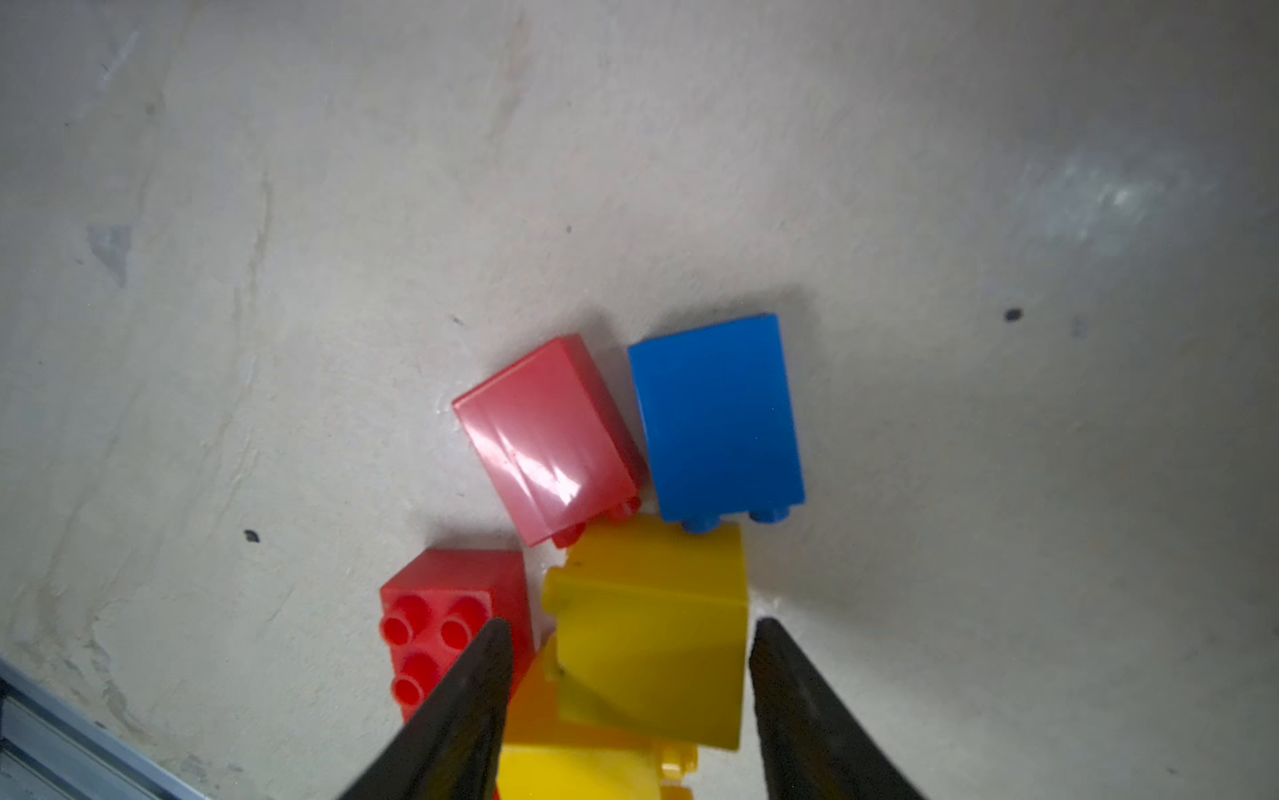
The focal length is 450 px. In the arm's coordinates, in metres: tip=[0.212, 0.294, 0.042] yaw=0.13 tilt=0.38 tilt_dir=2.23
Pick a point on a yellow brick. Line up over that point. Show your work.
Yellow brick: pixel (650, 637)
Spot straight below the gripper: (628, 648)
Offset right in the picture ~ 0.005 m
Offset up in the picture ~ 0.003 m
Picture right, in the arm's axes = (cos(yaw), sin(yaw)) = (cos(0.13), sin(0.13)) = (0.992, 0.130)
Picture up, in the arm's axes = (-sin(yaw), cos(yaw)) = (-0.130, 0.992)
Move = offset right * picture right + offset up * picture up = 0.005 * (0.992, 0.130) + 0.003 * (-0.130, 0.992) = (0.005, 0.004) m
New position = tip + move = (0.212, 0.294) + (0.005, 0.004) = (0.217, 0.298) m
Distance to move = sqrt(0.005**2 + 0.004**2) = 0.006 m
Lined up already (within 0.02 m)? 0.006 < 0.02, so yes
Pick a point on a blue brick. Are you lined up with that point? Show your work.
Blue brick: pixel (720, 415)
Spot straight below the gripper: (628, 648)
Offset right in the picture ~ 0.018 m
Offset up in the picture ~ 0.045 m
Picture right, in the arm's axes = (cos(yaw), sin(yaw)) = (cos(0.13), sin(0.13)) = (0.992, 0.130)
Picture up, in the arm's axes = (-sin(yaw), cos(yaw)) = (-0.130, 0.992)
Move = offset right * picture right + offset up * picture up = 0.018 * (0.992, 0.130) + 0.045 * (-0.130, 0.992) = (0.012, 0.047) m
New position = tip + move = (0.212, 0.294) + (0.012, 0.047) = (0.224, 0.341) m
Distance to move = sqrt(0.012**2 + 0.047**2) = 0.049 m
Lined up (within 0.02 m)? 0.049 >= 0.02, so no
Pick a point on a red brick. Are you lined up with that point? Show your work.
Red brick: pixel (547, 437)
Spot straight below the gripper: (628, 648)
Offset right in the picture ~ -0.022 m
Offset up in the picture ~ 0.038 m
Picture right, in the arm's axes = (cos(yaw), sin(yaw)) = (cos(0.13), sin(0.13)) = (0.992, 0.130)
Picture up, in the arm's axes = (-sin(yaw), cos(yaw)) = (-0.130, 0.992)
Move = offset right * picture right + offset up * picture up = -0.022 * (0.992, 0.130) + 0.038 * (-0.130, 0.992) = (-0.027, 0.035) m
New position = tip + move = (0.212, 0.294) + (-0.027, 0.035) = (0.185, 0.329) m
Distance to move = sqrt((-0.027)**2 + 0.035**2) = 0.044 m
Lined up (within 0.02 m)? 0.044 >= 0.02, so no
